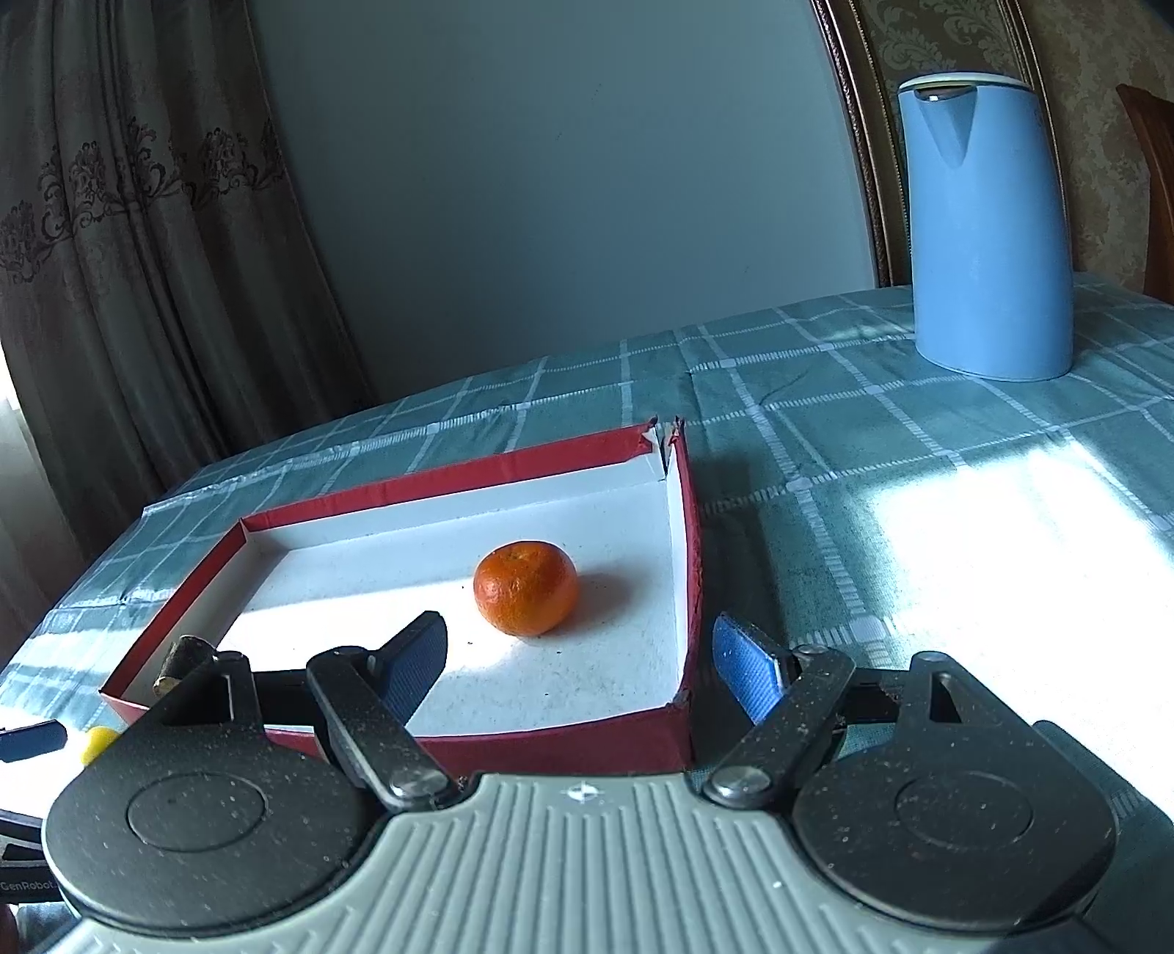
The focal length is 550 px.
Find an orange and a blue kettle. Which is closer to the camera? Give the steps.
Orange: pixel (527, 584), depth: about 21.8 cm
Blue kettle: pixel (988, 236), depth: about 27.3 cm
Compare the depths: 21.8 < 27.3
Closer to the camera: orange
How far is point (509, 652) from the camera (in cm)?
22.8
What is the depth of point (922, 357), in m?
0.375
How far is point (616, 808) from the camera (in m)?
0.053
